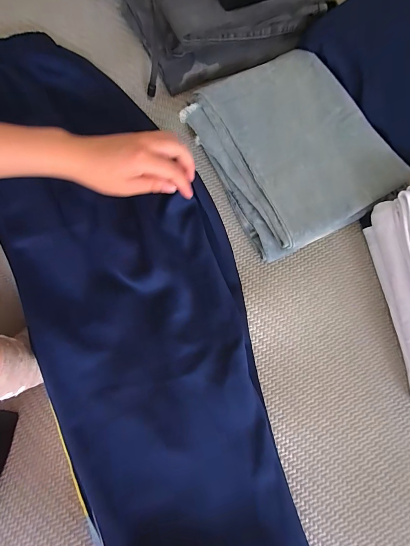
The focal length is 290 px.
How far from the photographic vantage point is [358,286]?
401 millimetres

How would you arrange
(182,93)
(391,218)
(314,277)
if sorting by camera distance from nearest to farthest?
(391,218)
(314,277)
(182,93)

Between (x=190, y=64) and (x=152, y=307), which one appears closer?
(x=152, y=307)

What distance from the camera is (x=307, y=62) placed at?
0.41m

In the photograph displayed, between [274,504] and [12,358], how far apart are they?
1.068ft

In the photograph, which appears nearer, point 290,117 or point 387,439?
point 387,439

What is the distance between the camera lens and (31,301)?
0.38 metres

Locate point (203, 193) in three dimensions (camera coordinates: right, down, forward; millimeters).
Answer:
(-2, -108, 392)

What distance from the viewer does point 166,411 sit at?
1.145 ft

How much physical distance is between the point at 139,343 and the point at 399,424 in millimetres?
334

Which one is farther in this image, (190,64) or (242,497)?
(190,64)

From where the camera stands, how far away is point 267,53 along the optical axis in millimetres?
461

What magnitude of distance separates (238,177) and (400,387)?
0.34 meters

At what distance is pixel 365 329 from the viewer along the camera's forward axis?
0.39m

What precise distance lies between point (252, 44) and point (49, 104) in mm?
323

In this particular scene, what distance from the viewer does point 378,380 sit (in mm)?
378

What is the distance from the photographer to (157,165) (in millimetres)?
305

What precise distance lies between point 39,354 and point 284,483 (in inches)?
12.86

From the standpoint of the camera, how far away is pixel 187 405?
1.144 ft

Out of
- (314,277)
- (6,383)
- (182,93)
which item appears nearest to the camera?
(6,383)

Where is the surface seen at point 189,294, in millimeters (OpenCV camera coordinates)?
(-21, 28, 377)

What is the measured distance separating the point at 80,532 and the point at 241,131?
523mm

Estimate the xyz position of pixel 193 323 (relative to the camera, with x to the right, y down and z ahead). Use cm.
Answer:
(-1.5, 6.3, 36.9)
